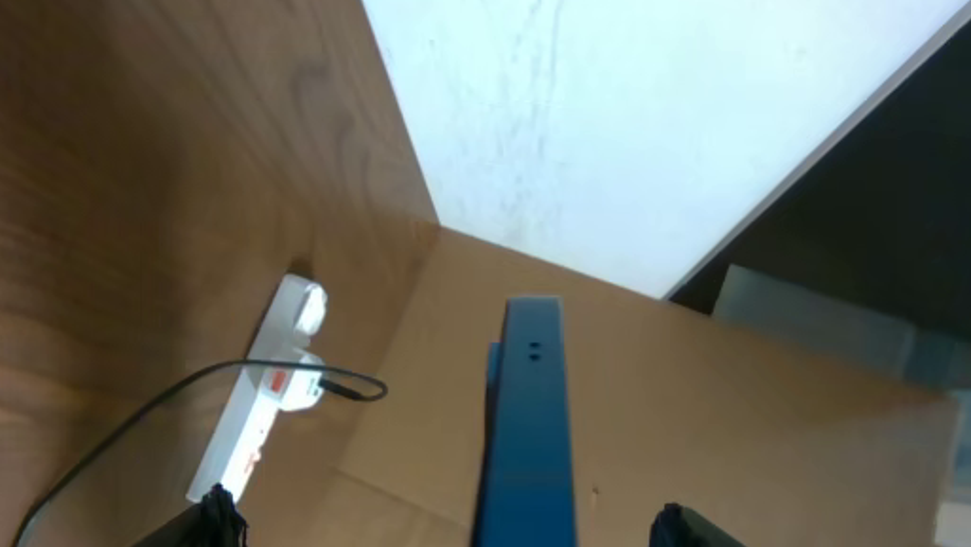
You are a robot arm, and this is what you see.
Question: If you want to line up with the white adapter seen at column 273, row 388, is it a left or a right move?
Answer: left

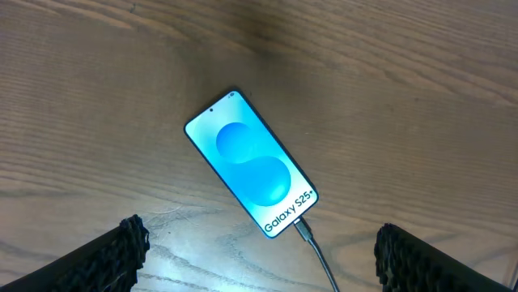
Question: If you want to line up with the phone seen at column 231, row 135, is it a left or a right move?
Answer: left

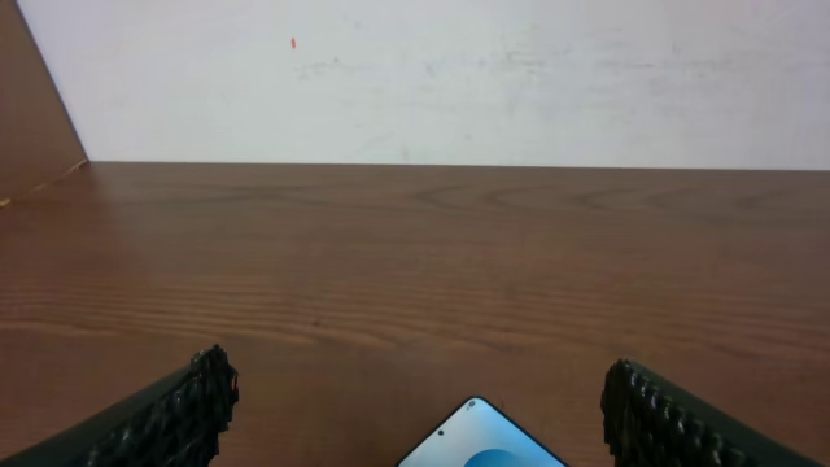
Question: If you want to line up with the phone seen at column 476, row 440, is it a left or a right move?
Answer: right

